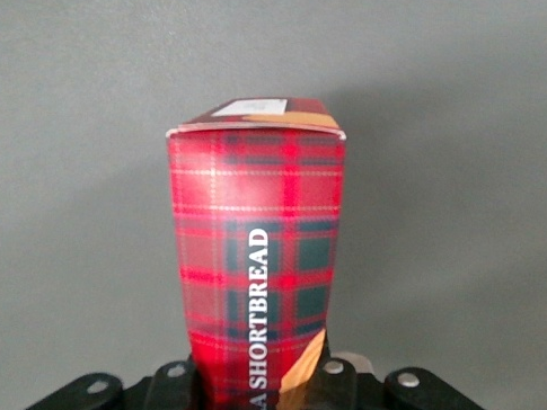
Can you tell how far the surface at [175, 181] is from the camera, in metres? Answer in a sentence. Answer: The estimated depth of the surface at [175, 181] from the camera is 0.110 m.
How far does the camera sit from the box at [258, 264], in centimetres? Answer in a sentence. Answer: The box at [258, 264] is at a depth of 10.7 cm.
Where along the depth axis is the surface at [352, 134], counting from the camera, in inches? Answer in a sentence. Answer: The camera sees the surface at [352, 134] at a depth of 12.6 in.
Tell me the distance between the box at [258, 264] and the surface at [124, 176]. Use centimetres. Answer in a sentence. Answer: Taking depth into account, the box at [258, 264] and the surface at [124, 176] are 24.7 cm apart.
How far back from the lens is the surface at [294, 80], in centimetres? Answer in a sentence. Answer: From the viewpoint of this photo, the surface at [294, 80] is 30.6 cm away.
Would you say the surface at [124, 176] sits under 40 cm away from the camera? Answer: Yes
